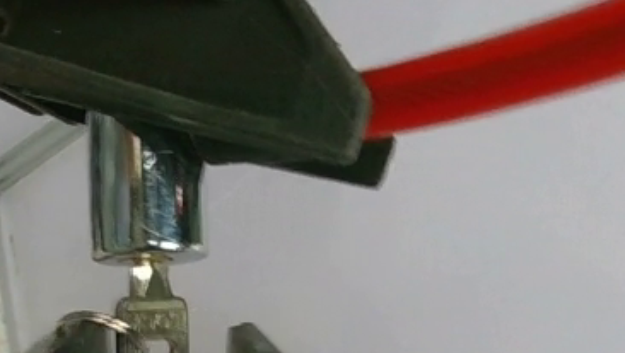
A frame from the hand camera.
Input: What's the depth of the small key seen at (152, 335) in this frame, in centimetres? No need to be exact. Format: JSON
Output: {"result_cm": 14}
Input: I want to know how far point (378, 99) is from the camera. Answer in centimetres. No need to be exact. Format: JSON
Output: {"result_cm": 14}
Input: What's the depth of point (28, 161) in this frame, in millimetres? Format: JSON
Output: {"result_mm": 997}
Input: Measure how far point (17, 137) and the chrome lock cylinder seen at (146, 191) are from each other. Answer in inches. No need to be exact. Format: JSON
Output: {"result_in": 36}
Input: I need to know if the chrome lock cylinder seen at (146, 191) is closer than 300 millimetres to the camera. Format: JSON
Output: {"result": true}
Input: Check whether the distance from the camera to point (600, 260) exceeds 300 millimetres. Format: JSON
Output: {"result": true}
